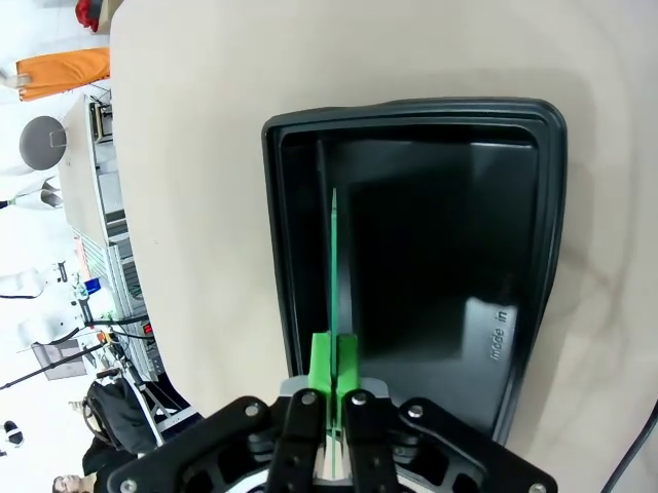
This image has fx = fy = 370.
**Which is more close to camera, the spot at pixel (143, 319) or the spot at pixel (610, 427)? Reply in plain English.**
the spot at pixel (610, 427)

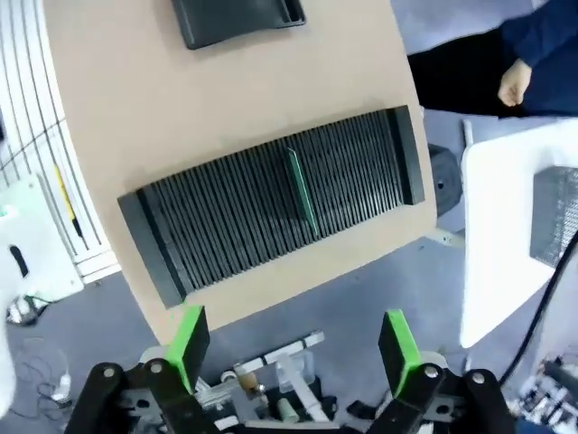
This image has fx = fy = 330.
**Which is more close to camera, the spot at pixel (457, 301) or the spot at pixel (51, 250)? Reply in plain English.**
the spot at pixel (51, 250)

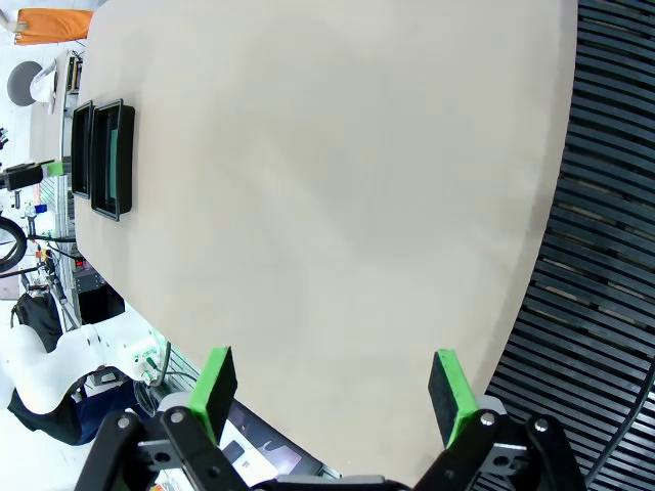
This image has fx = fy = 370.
**Which is more close to camera, the spot at pixel (124, 177) or the black slotted rack @ (604, 257)? Reply in plain English.**
the black slotted rack @ (604, 257)

